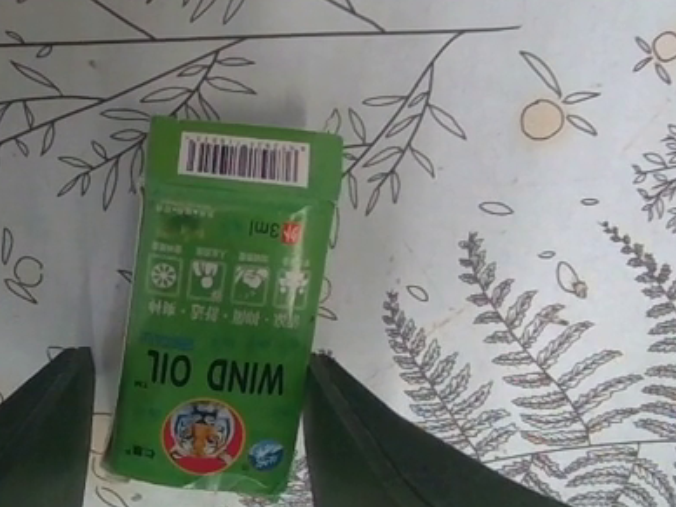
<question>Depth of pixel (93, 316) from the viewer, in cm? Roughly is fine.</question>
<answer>About 14 centimeters from the camera.</answer>
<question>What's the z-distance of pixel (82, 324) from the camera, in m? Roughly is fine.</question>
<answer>The depth is 0.14 meters.</answer>
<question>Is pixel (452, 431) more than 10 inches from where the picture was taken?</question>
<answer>no</answer>
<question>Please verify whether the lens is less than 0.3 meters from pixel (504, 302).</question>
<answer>yes</answer>
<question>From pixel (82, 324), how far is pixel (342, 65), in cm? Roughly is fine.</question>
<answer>Approximately 7 centimeters.</answer>
